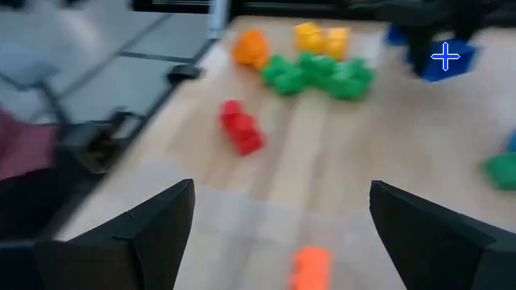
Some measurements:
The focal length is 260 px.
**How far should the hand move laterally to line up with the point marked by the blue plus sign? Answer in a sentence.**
The lateral shift required before the jaws line up with the point marked by the blue plus sign is 21.1 cm right.

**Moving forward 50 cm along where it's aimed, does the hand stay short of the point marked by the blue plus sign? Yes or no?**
No.

